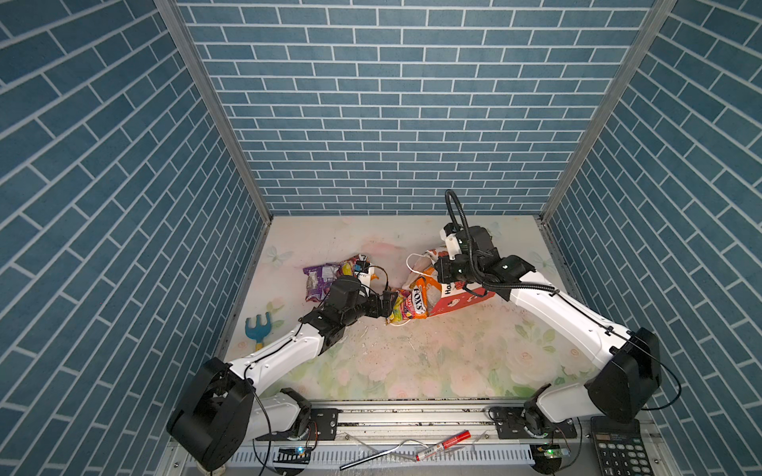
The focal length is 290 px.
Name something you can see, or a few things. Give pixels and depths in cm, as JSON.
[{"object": "black calculator", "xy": [612, 461], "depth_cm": 68.6}, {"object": "metal rod", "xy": [386, 452], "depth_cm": 70.4}]
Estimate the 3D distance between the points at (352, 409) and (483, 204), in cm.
90.9
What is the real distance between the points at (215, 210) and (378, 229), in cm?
58.9
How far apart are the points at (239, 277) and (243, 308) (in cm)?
15.3
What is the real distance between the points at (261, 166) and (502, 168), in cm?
91.1
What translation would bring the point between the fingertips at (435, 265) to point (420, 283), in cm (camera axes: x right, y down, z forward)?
-2.9, 6.9, 14.3
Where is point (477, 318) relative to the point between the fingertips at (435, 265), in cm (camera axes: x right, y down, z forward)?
15.3, 18.2, 12.7
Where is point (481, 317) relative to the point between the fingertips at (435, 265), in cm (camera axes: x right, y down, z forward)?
16.7, 17.9, 13.1
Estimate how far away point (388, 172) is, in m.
1.118
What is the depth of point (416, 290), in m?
0.941
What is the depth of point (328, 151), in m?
1.051
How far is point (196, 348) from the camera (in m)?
0.835
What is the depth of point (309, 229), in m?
1.216
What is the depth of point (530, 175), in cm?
113.0
